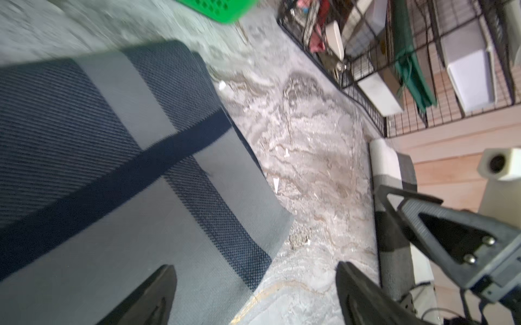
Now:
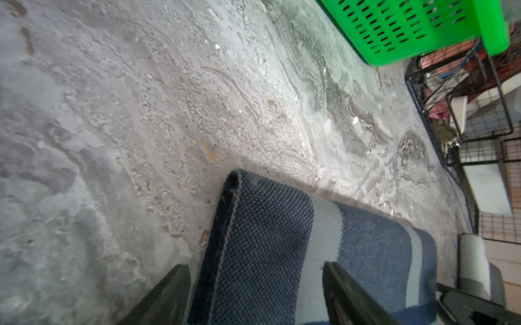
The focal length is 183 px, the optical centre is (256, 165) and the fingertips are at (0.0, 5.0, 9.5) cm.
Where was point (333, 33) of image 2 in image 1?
[167, 5]
